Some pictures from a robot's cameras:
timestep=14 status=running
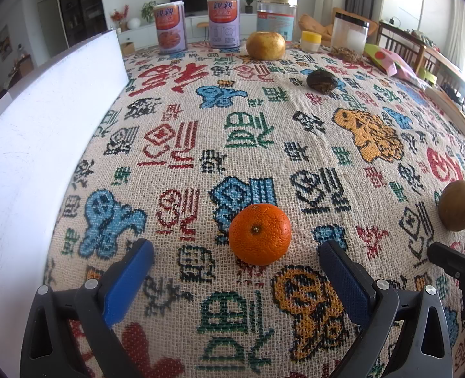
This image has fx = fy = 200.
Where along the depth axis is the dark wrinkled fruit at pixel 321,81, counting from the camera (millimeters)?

207

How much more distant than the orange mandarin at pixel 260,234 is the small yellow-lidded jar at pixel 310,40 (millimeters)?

229

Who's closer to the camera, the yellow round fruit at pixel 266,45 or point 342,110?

point 342,110

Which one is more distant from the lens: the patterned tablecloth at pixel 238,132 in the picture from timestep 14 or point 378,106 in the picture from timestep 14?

point 378,106 in the picture from timestep 14

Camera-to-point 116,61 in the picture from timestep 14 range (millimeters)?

208

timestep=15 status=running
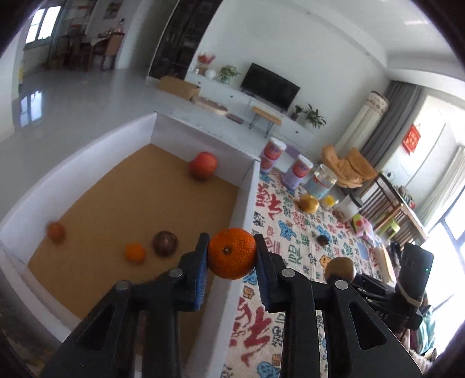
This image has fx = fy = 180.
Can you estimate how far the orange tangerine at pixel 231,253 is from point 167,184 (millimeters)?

323

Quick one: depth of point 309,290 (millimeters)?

63

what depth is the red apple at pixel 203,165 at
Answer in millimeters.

408

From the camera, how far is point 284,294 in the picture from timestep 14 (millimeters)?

96

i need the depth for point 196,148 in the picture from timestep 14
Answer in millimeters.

163

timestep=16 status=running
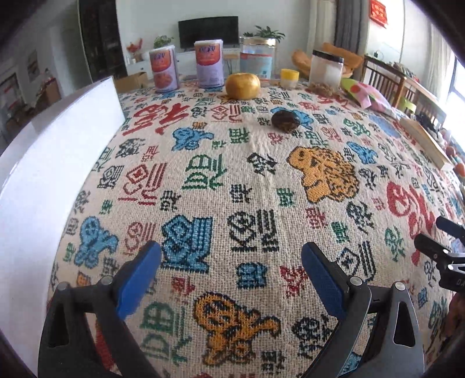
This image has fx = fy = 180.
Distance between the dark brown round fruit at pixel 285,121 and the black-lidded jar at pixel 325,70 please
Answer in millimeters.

272

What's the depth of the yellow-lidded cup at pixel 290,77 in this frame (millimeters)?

348

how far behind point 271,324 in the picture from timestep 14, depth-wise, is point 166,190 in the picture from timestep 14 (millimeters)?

51

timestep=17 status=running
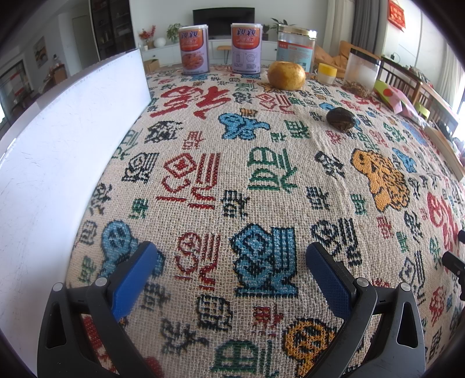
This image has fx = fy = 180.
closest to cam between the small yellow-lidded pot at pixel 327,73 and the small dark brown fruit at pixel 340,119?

small dark brown fruit

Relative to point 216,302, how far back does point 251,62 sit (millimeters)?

205

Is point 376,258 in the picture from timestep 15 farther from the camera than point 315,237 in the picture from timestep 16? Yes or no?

Yes.

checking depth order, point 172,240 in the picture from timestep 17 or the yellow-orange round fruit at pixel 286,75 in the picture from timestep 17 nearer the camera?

point 172,240 in the picture from timestep 17

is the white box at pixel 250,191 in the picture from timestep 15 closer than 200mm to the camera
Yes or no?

No.

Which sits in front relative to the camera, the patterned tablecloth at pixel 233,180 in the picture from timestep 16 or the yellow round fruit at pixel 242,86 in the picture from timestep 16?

patterned tablecloth

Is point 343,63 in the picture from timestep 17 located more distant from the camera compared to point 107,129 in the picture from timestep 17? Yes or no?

Yes.

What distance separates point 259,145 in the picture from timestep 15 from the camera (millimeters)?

2277

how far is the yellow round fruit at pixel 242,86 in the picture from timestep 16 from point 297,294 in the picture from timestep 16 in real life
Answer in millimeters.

319

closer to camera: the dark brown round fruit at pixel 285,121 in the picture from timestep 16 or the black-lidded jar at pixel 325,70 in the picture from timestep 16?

dark brown round fruit

